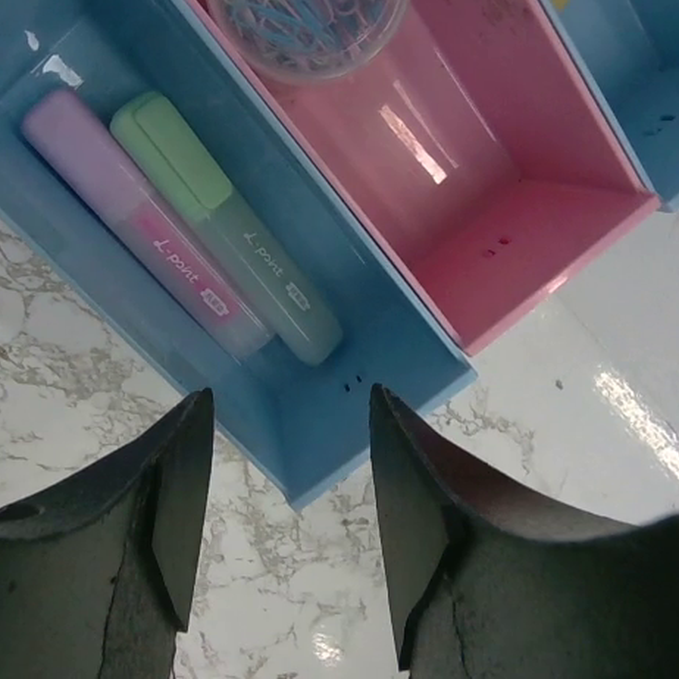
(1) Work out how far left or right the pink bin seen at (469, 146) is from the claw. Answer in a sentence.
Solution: For the fingers to line up with the pink bin seen at (469, 146), the hand should shift 0.072 m right.
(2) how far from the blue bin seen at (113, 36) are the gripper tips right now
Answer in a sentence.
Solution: The distance from the fingertips to the blue bin seen at (113, 36) is 0.148 m.
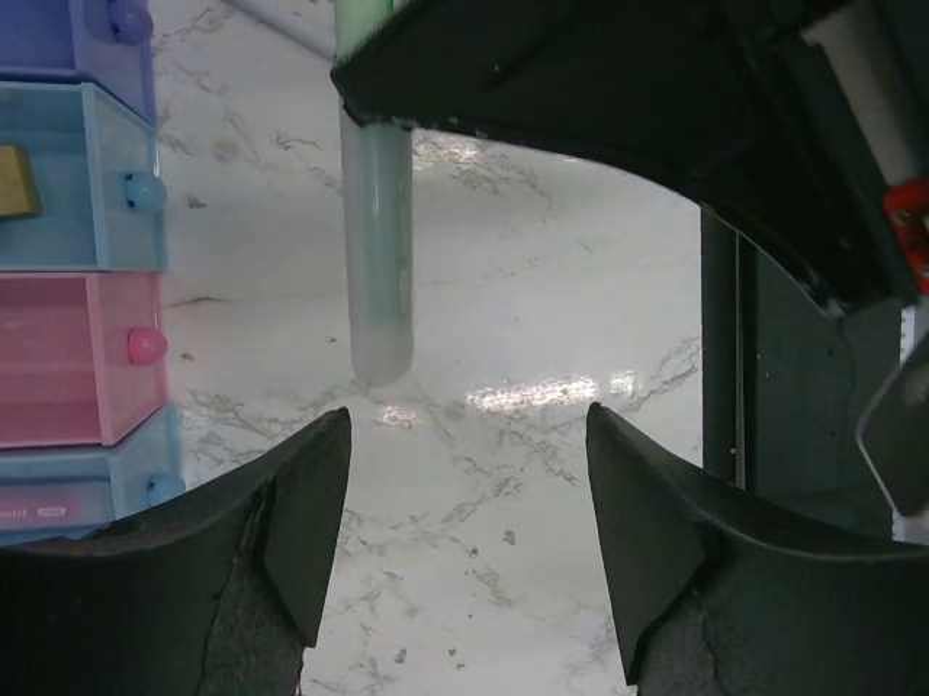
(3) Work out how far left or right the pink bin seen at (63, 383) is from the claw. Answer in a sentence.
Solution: For the fingers to line up with the pink bin seen at (63, 383), the hand should shift 0.218 m left.
